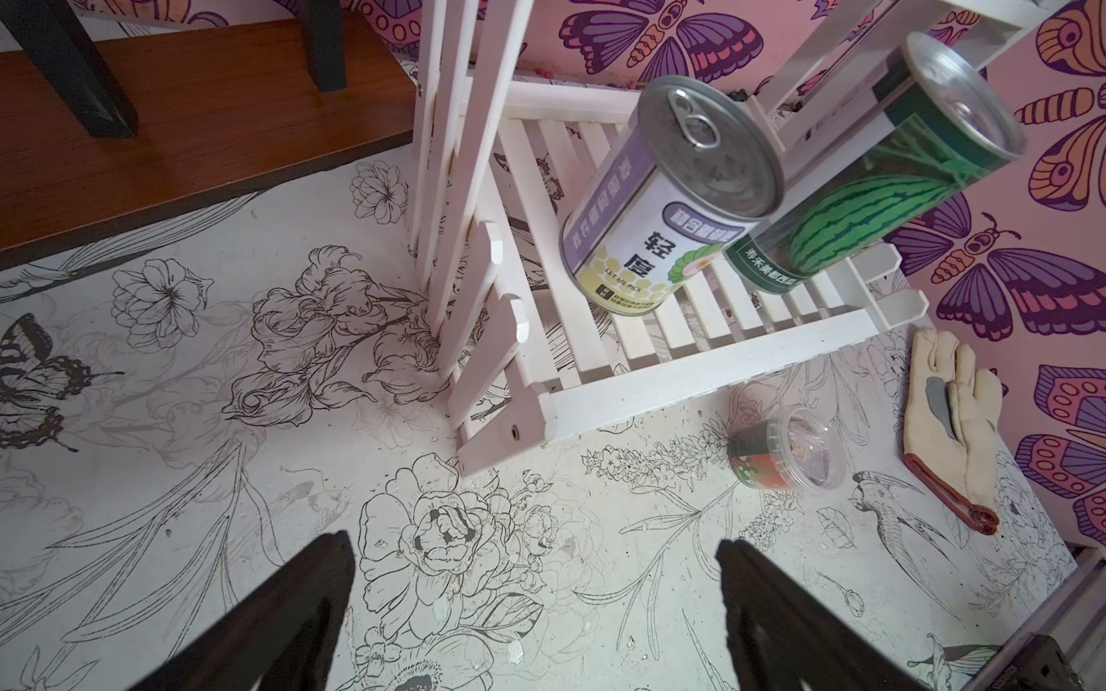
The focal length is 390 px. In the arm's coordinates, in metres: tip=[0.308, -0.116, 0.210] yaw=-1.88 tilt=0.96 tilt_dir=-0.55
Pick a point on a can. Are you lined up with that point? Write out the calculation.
Can: pixel (689, 181)
Going straight down, the gripper lands at: (442, 545)
Error right in the picture: about 0.058 m
Error up in the picture: about 0.123 m
Picture right, in the arm's axes = (cos(yaw), sin(yaw)) = (cos(-1.88), sin(-1.88)) = (-0.304, -0.953)
Picture up, in the arm's axes = (-sin(yaw), cos(yaw)) = (0.953, -0.304)
Move = error right * picture right + error up * picture up = 0.058 * (-0.304, -0.953) + 0.123 * (0.953, -0.304) = (0.100, -0.093) m
Goal = tip + move = (0.308, -0.116) + (0.100, -0.093) = (0.408, -0.209) m
Distance to move = sqrt(0.100^2 + (-0.093)^2) = 0.137 m
Lined up (within 0.02 m)? 0.137 >= 0.02, so no
